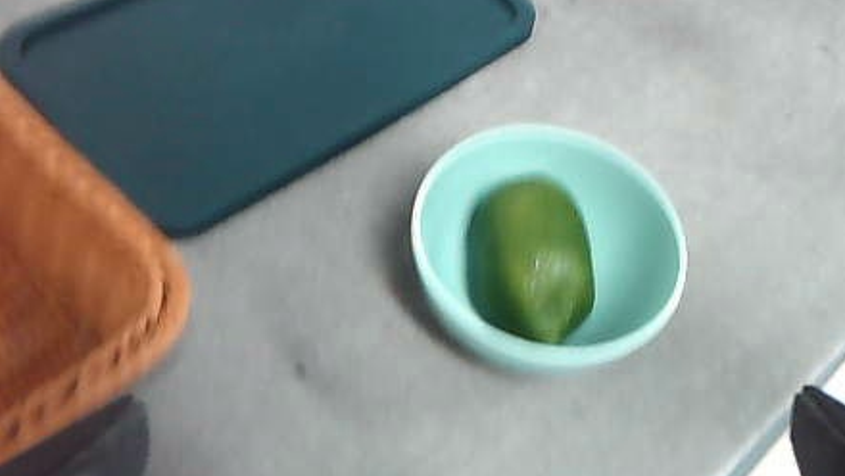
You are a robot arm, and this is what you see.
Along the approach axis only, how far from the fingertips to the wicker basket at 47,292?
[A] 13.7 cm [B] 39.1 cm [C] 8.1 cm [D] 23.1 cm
D
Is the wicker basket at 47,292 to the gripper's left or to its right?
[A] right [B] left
B
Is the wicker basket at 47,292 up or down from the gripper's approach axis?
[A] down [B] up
A
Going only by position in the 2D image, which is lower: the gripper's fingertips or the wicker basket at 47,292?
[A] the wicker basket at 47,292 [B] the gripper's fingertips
B
